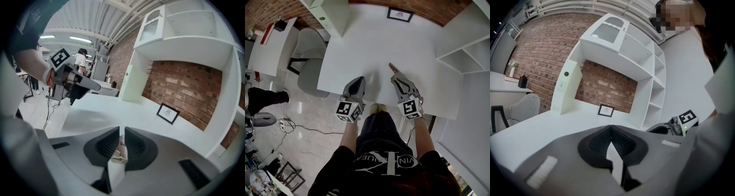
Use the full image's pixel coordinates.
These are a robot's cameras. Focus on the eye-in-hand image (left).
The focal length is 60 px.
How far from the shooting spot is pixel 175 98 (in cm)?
39.9

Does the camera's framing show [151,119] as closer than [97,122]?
No

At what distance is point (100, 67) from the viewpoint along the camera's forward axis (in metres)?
2.09

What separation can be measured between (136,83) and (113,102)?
28.1cm

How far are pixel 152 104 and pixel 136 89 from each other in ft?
0.69

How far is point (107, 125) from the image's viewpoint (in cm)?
20.4

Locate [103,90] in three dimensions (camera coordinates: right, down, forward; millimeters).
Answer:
(-371, -128, 1022)

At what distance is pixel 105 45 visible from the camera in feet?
7.54

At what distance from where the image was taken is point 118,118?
264 millimetres

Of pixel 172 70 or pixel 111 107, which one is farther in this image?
pixel 172 70

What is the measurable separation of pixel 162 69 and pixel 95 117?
2.362ft

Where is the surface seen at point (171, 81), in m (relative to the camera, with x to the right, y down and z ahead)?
(0.448, -0.159, 0.439)

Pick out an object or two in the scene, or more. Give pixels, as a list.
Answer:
- metal clip (122, 151)

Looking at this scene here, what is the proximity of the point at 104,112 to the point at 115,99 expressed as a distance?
23.8cm

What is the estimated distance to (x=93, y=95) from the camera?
445 millimetres

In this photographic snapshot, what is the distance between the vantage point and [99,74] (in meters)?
2.17

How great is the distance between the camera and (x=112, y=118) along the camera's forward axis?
0.25 metres

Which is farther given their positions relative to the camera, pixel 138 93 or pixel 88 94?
pixel 138 93
